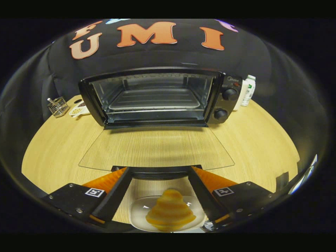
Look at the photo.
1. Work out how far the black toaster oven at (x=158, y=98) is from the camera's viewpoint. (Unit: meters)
Looks like 0.339 m.
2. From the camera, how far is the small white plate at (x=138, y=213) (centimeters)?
The small white plate at (x=138, y=213) sits about 13.3 cm away.
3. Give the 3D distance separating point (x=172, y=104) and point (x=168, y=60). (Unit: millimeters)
I'd say 598 mm.
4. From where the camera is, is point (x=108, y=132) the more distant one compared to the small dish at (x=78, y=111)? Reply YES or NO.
NO
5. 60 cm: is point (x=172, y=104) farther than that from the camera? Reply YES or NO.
NO
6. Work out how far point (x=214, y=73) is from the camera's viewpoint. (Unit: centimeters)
Roughly 20.7 cm from the viewpoint.
